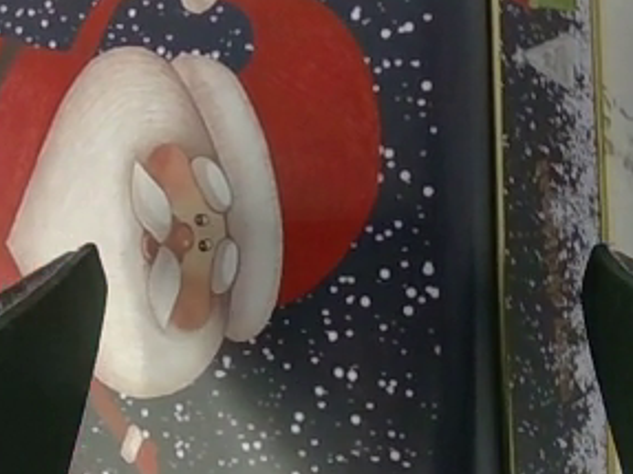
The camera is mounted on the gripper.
Estimate how far from the lens point [140, 345] is. Report lengths in cm. Tell me briefly. Answer: The distance from the camera to point [140, 345] is 17.0cm.
Estimate how far from the lens point [27, 391] is. Report lengths in cm. Tell me briefly. Answer: The distance from the camera to point [27, 391] is 12.0cm.
Estimate how far from the lens point [124, 367] is. Report lengths in cm. Tell me briefly. Answer: The distance from the camera to point [124, 367] is 17.3cm.
Estimate how far from the lens point [570, 437] is. Report lengths in cm. Tell me briefly. Answer: The distance from the camera to point [570, 437] is 16.4cm.
Estimate how far from the lens point [93, 23] is. Report lengths in cm. Tell me briefly. Answer: The distance from the camera to point [93, 23] is 16.8cm.
Estimate how far from the lens point [186, 265] is. Report lengths in cm. Tell me briefly. Answer: The distance from the camera to point [186, 265] is 16.1cm.
Checking: how far is point [27, 351] from my camera right now? Report lengths in cm. Tell me briefly. Answer: Point [27, 351] lies at roughly 12.0cm from the camera.
